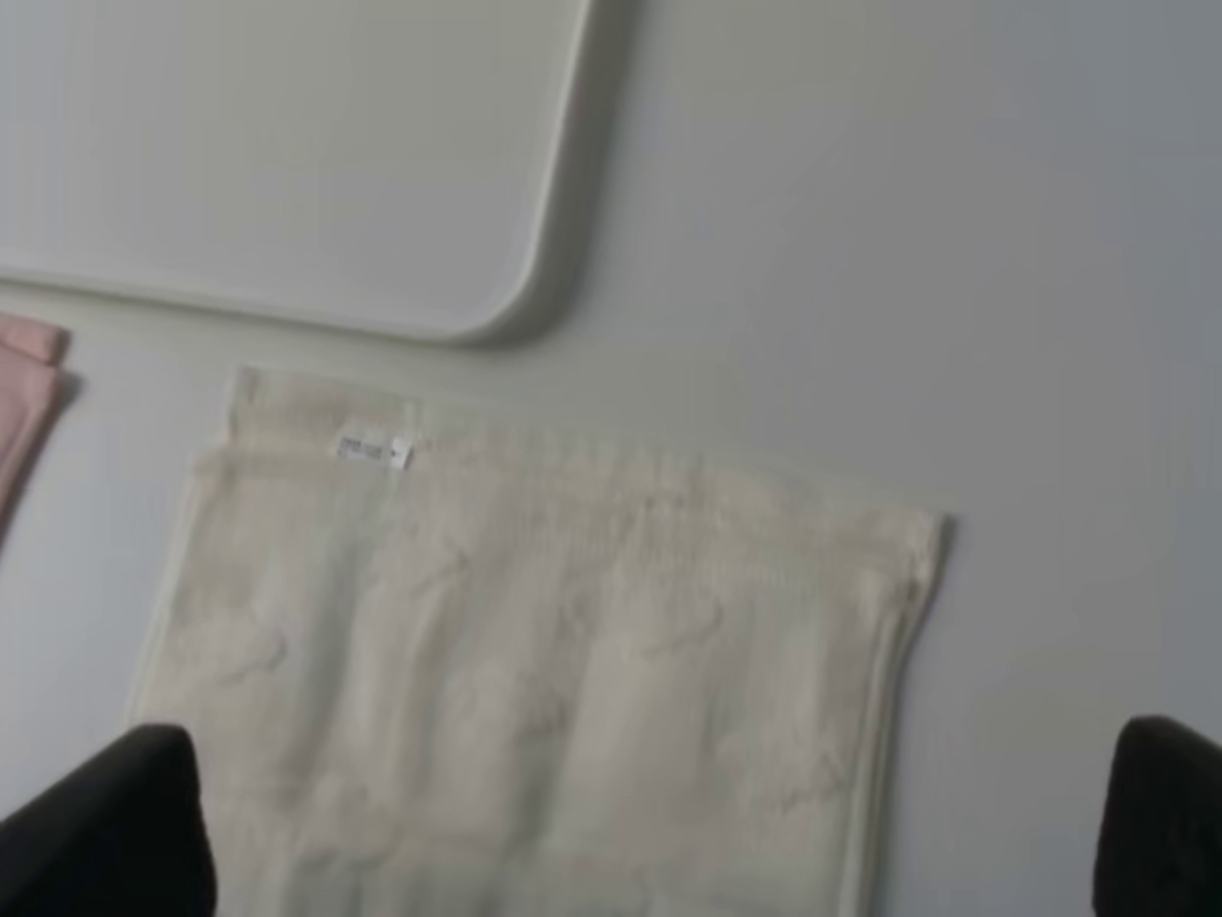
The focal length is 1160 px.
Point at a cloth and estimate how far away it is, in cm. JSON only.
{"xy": [485, 667], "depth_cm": 39.1}
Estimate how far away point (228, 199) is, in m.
0.43
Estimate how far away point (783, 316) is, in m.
0.40
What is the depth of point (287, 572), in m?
0.41
